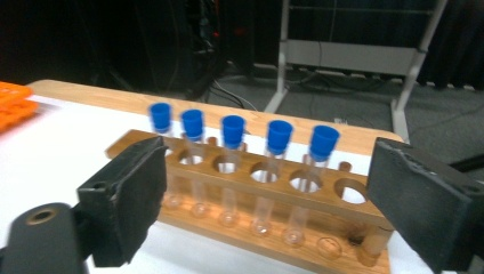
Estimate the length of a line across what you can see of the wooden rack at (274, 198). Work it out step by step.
Real span ≈ 19.0 cm
Opposite edges: (180, 191), (390, 233)
Apparent span = sqrt((390 - 180)^2 + (233 - 191)^2) = 214 px
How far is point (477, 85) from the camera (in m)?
1.692
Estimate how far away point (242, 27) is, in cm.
164.6
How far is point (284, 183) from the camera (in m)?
0.173
